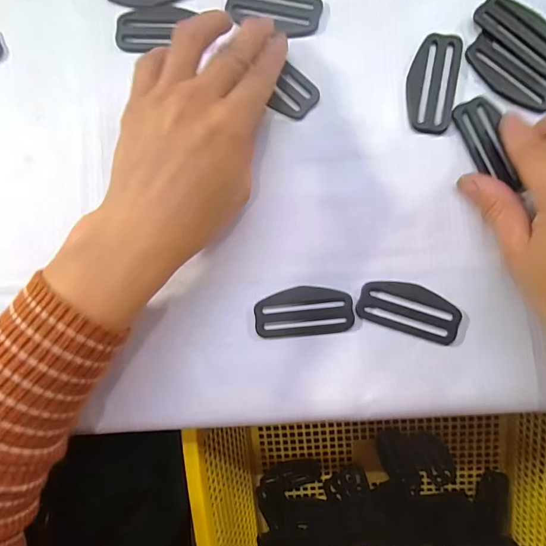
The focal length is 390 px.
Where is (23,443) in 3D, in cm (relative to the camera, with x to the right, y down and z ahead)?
(-11.6, 8.0, 17.6)

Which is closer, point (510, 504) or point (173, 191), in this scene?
point (173, 191)

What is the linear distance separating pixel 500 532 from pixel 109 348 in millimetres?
408

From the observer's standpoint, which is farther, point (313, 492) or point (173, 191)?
point (313, 492)

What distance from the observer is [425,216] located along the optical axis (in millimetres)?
232

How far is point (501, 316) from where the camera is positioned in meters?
0.225

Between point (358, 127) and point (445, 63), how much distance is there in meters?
0.064

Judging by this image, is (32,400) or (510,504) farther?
(510,504)

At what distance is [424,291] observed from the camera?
228 mm

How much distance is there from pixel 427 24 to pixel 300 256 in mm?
160

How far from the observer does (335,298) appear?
0.232 metres

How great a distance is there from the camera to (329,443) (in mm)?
371

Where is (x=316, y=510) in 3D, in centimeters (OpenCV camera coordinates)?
(4.4, 24.1, 38.0)

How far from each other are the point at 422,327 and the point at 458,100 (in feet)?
0.452

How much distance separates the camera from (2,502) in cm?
17.8

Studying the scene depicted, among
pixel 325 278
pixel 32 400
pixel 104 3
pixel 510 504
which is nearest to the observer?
pixel 32 400

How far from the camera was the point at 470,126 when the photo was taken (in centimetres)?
23.3

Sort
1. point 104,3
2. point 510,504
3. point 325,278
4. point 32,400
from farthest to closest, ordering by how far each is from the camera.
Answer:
point 510,504, point 104,3, point 325,278, point 32,400

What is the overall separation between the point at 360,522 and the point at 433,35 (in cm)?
41.1

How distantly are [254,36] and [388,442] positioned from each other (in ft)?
1.147

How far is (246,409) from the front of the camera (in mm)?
229

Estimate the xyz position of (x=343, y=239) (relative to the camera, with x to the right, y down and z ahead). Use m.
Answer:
(0.043, -0.020, 0.234)

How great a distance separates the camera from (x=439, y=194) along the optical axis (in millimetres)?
232
